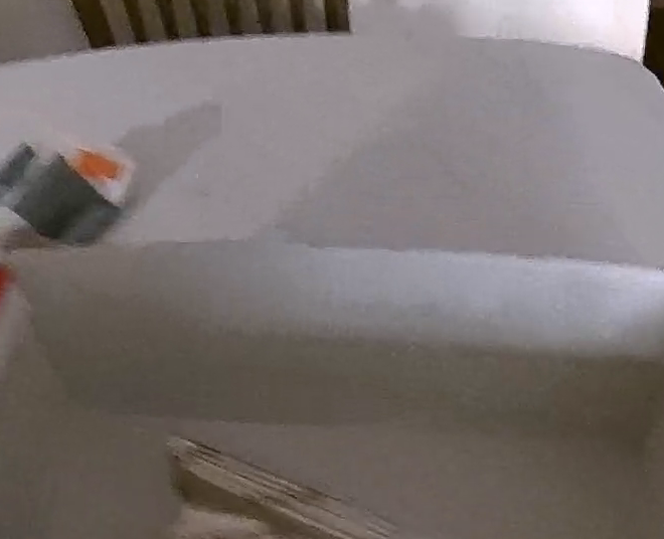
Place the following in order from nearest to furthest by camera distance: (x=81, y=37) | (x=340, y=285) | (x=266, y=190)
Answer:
(x=340, y=285) → (x=266, y=190) → (x=81, y=37)

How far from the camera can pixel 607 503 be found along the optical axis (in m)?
0.294

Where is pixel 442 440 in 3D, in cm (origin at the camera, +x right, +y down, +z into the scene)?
(5.0, 7.3, 32.0)

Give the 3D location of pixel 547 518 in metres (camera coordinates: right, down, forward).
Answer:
(0.094, 0.099, 0.292)

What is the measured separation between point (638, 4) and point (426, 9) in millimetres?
389

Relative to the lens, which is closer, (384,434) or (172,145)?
(384,434)

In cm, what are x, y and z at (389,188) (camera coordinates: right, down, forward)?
(3.5, -4.9, 44.9)

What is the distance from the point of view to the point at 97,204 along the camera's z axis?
43.3 cm

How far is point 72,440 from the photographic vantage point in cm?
32.8

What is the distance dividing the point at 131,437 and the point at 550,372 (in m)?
0.190

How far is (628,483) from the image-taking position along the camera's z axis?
0.299 metres

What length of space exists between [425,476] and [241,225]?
19.2 cm

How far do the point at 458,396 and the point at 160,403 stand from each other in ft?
0.439

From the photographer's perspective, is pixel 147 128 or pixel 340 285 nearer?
pixel 340 285

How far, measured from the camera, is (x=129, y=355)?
30.9 cm

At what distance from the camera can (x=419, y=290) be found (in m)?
0.267

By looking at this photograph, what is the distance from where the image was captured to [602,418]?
0.984ft

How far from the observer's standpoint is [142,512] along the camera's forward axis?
0.999 ft

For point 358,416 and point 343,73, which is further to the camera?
point 343,73

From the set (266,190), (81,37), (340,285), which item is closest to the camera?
(340,285)

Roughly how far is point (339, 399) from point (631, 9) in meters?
1.178

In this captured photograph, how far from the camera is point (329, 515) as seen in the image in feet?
0.866

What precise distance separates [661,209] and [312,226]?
0.699 ft
